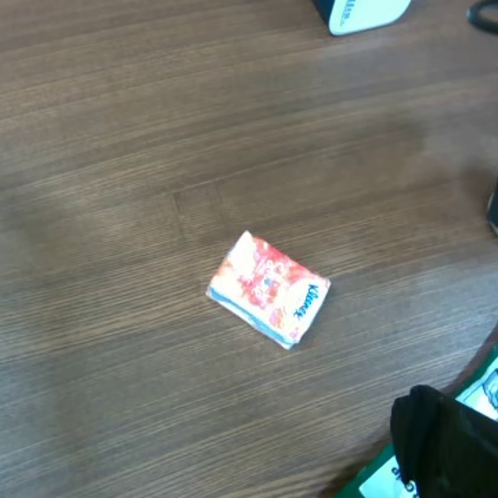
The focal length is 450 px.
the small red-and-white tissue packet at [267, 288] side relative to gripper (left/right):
right
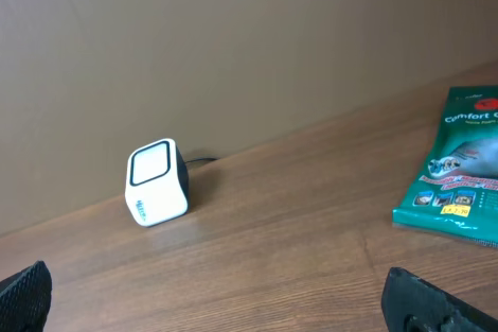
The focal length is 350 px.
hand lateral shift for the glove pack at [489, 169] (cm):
right: 26.8
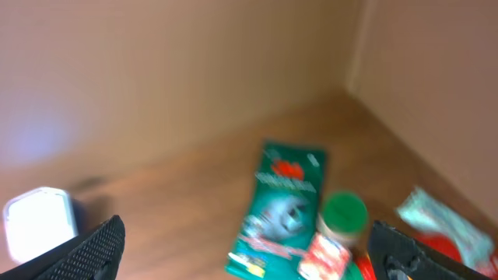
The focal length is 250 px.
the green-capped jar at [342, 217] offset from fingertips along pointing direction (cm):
24.5
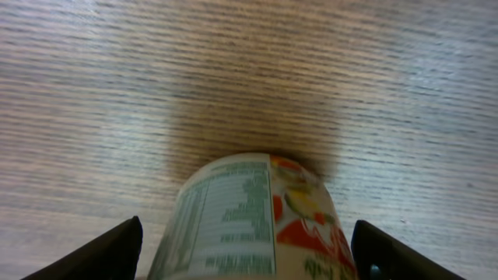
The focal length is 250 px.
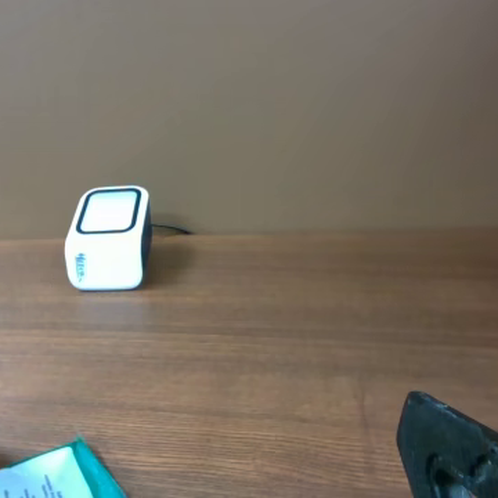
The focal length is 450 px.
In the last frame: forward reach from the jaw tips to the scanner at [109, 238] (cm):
39.3
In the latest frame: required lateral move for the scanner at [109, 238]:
left
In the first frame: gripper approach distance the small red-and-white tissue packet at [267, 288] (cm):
20.1
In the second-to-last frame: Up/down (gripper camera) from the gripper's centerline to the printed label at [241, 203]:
up
